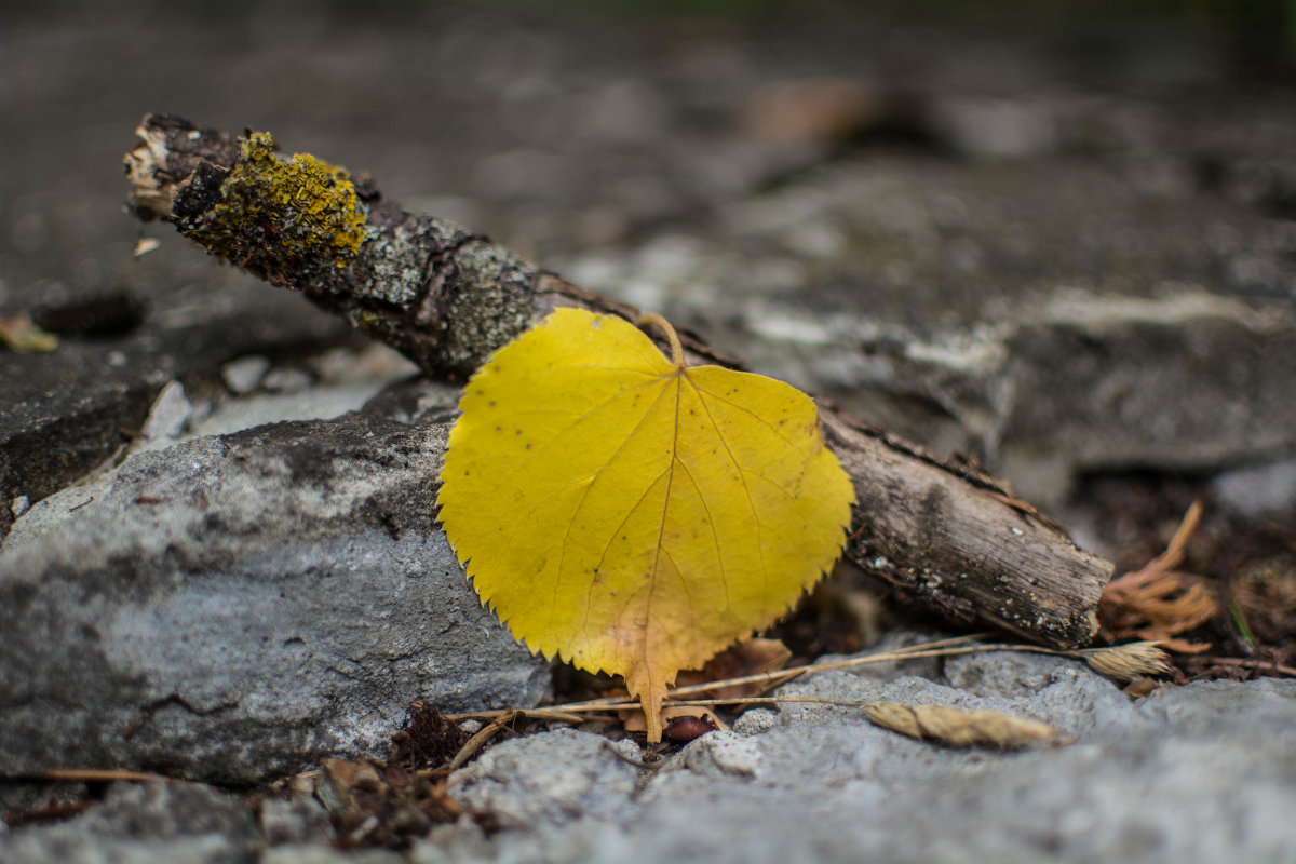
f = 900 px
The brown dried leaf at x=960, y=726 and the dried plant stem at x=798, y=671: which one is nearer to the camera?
The brown dried leaf
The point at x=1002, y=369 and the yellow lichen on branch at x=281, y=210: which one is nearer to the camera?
The yellow lichen on branch at x=281, y=210
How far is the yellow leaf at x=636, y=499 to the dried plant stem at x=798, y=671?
4 centimetres
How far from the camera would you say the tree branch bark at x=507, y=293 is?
14 centimetres
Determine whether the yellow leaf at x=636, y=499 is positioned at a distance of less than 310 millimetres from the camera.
Yep
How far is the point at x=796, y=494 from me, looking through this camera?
13 centimetres
